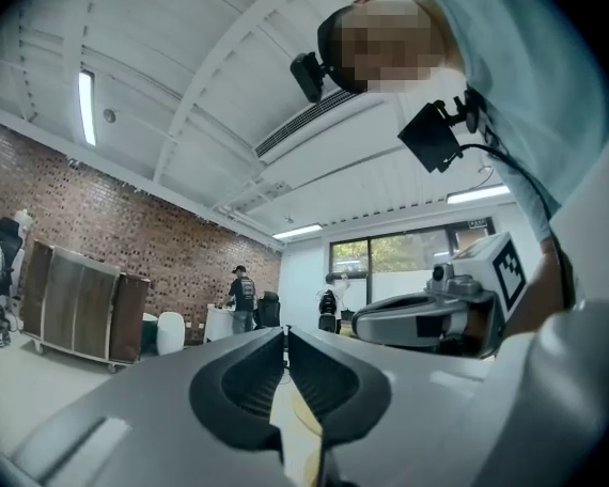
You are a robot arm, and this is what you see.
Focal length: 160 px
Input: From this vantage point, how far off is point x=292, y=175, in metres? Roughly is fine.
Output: Roughly 2.0 meters from the viewpoint.
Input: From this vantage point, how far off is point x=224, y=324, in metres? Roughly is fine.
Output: Roughly 2.5 meters from the viewpoint.
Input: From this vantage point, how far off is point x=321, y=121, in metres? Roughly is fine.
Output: Roughly 1.3 meters from the viewpoint.
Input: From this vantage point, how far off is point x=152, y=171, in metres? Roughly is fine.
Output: Roughly 2.2 meters from the viewpoint.
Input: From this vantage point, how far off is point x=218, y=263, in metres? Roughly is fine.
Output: Roughly 3.1 meters from the viewpoint.
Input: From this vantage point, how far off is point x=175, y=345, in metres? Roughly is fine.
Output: Roughly 1.6 meters from the viewpoint.
